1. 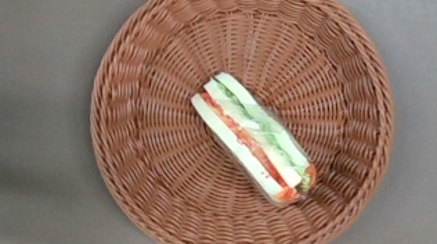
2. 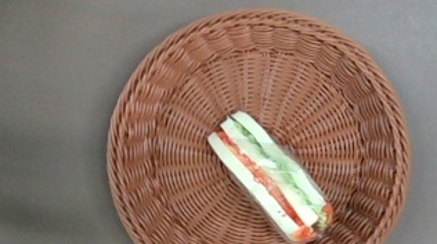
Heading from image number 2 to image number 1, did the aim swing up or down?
down

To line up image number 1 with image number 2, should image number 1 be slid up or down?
down

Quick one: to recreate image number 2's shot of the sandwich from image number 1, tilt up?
yes

